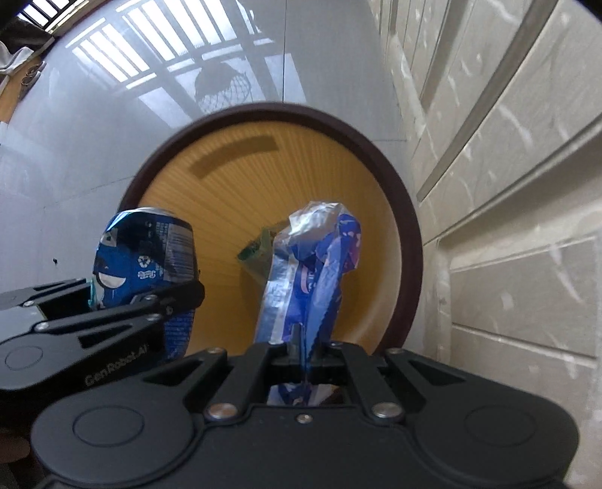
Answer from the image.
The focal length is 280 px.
In this image, the depth of the point at [426, 62] is roughly 22.3 cm.
In this image, the depth of the point at [190, 160] is roughly 22.7 cm.
In this image, the depth of the point at [525, 357] is roughly 11.8 cm.
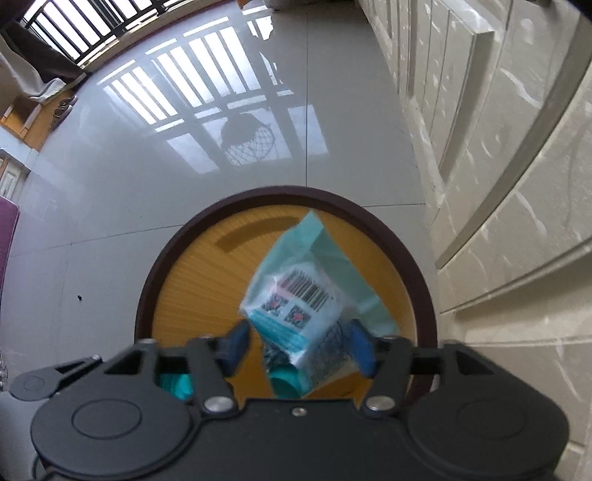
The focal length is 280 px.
In this image, the depth of the point at [427, 105] is roughly 29.4 cm.
In this image, the depth of the point at [190, 132] is roughly 67.2 cm.
In this image, the depth of the point at [388, 138] is roughly 51.4 cm.
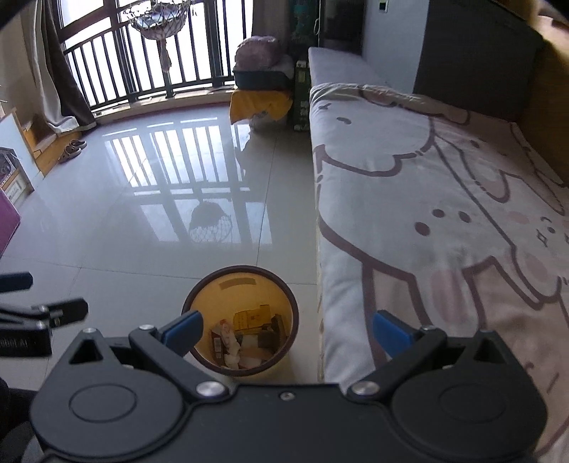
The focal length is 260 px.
In this image, the depth of the point at [386, 283] is roughly 23.7 cm.
In this image, the depth of the point at [346, 338] is roughly 20.9 cm.
In this image, the depth of the point at [233, 150] is roughly 139.6 cm.
